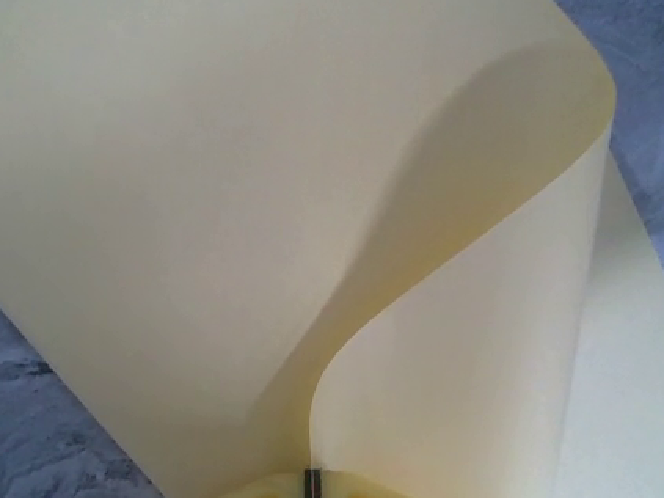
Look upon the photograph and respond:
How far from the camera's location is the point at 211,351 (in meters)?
0.087

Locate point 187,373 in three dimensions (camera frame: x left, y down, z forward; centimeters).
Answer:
(2.0, 1.8, 8.5)

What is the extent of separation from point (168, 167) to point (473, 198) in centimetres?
4.9

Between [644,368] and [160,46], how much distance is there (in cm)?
10.5

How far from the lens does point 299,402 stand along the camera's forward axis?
3.63 inches

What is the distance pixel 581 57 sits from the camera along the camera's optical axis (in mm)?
109

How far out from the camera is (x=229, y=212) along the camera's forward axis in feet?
0.283

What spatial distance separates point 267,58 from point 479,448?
0.235ft

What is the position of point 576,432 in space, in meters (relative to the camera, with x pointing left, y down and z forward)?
(-0.046, 0.034, 0.115)

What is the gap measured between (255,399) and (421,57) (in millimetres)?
58

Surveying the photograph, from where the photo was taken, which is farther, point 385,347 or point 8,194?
point 385,347

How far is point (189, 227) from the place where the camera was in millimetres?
84

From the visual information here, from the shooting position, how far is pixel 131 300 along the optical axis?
0.082 metres

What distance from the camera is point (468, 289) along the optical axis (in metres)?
0.102

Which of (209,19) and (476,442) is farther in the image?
(476,442)

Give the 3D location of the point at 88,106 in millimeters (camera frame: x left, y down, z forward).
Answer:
(31, -18, 78)

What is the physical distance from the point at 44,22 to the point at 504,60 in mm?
69

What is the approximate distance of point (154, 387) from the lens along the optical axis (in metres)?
0.084

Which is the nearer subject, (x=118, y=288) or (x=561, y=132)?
(x=118, y=288)

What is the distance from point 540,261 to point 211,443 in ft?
0.206

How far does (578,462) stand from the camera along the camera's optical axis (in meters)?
0.116
